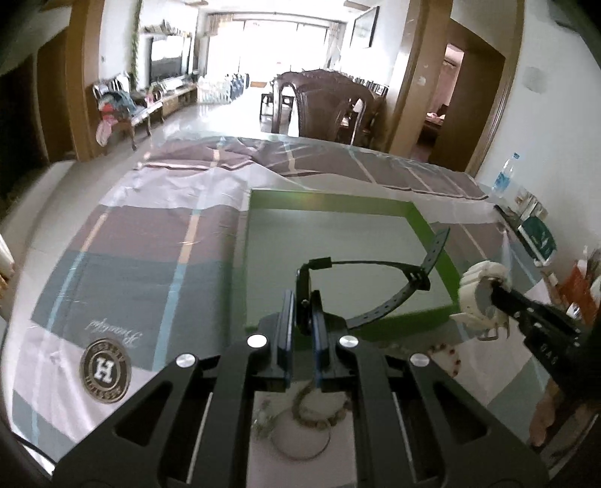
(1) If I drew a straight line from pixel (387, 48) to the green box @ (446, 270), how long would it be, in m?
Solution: About 3.103 m
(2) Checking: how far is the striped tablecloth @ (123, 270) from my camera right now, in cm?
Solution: About 26.2 cm
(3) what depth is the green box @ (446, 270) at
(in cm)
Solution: About 28.6 cm
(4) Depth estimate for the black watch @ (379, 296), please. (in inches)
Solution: About 10.8 in
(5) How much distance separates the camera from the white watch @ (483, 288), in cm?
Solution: About 15.7 cm
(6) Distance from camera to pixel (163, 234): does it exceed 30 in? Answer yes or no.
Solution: No
